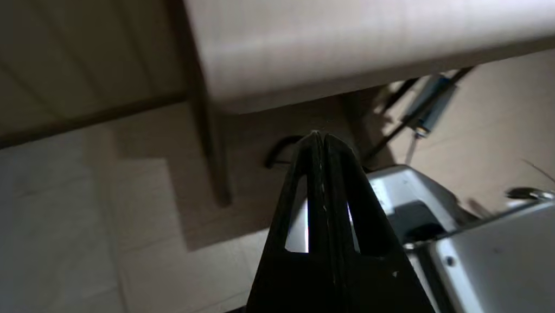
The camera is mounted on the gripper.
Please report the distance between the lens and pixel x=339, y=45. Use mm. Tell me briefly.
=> Looks like 294 millimetres.
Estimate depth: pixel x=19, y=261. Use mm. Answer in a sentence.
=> I'd say 977 millimetres.
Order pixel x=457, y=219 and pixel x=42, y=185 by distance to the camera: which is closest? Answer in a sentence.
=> Pixel x=457, y=219 is closer.
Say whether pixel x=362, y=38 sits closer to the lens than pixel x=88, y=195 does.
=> Yes
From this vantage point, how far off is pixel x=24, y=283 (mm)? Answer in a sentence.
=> The camera is 965 millimetres from pixel x=24, y=283.
